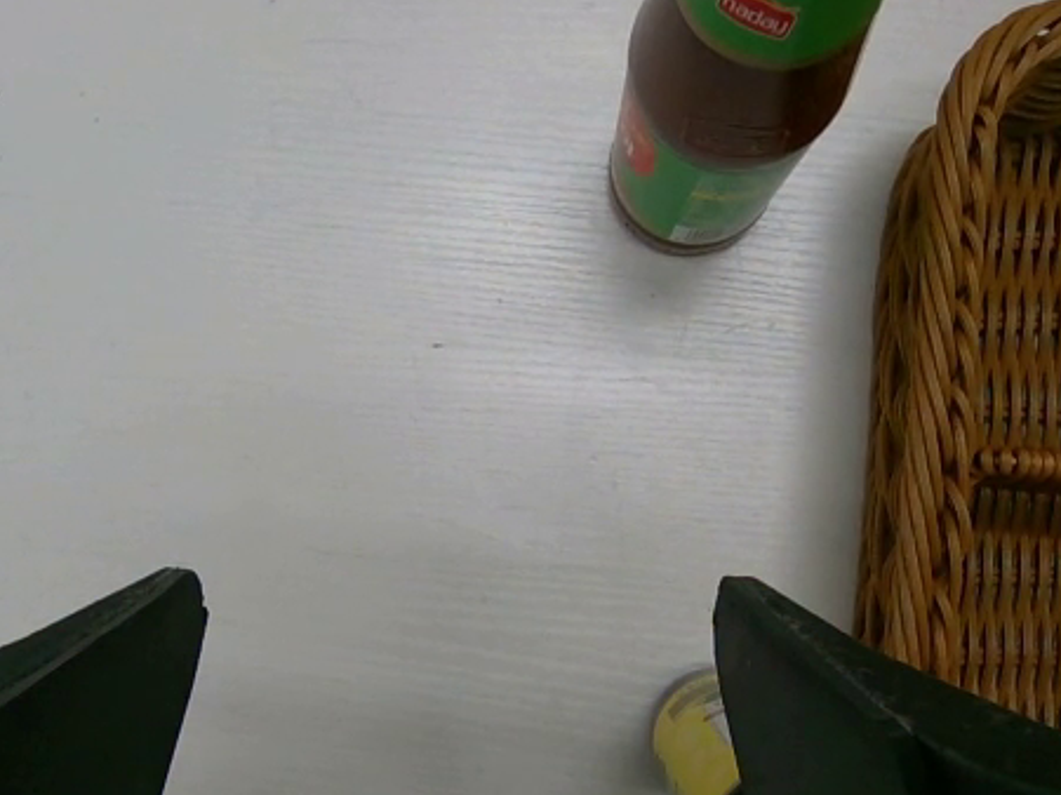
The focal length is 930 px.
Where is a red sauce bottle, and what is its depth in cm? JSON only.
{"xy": [756, 12], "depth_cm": 16.6}
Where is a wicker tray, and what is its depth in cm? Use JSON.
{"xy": [1059, 558], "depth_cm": 29.0}
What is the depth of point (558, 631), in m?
0.309
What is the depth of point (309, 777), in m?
0.316
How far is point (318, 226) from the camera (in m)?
0.314
